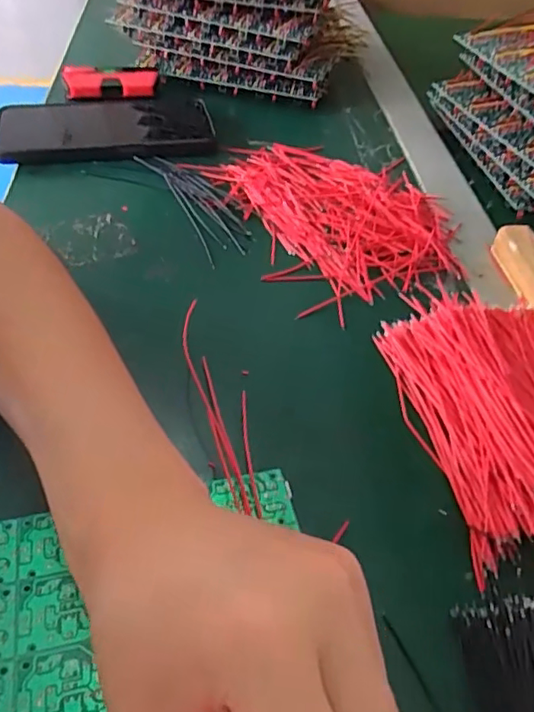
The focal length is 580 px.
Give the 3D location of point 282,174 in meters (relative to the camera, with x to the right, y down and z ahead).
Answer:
(0.012, -0.136, 0.433)

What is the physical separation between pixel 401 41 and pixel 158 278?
0.688 meters

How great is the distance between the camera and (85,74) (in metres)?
0.494

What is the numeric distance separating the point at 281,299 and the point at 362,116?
0.281 meters

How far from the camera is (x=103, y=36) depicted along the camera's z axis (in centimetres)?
54.8

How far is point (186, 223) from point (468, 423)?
0.227 m

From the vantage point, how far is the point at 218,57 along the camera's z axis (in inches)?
20.42

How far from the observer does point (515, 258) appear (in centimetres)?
36.7

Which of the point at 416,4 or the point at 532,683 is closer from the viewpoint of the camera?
the point at 532,683

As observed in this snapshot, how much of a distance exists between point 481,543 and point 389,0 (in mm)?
1004

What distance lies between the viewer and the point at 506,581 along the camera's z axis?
22.7 cm

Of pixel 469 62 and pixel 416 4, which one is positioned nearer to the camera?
pixel 469 62

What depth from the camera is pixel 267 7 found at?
50.0 centimetres

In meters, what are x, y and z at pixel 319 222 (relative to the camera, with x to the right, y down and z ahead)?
(0.036, -0.091, 0.395)

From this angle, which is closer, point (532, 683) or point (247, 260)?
point (532, 683)

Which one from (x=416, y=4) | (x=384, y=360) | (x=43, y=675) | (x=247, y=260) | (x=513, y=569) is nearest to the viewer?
(x=43, y=675)

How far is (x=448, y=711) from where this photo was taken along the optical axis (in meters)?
0.201

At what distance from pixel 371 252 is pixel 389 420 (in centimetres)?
12.5

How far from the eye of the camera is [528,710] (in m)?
0.194

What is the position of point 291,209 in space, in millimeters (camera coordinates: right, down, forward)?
(17, -102, 403)

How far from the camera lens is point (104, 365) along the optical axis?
9.08 inches

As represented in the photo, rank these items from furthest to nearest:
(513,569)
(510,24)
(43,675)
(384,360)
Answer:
1. (510,24)
2. (384,360)
3. (513,569)
4. (43,675)

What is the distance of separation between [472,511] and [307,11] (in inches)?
17.58
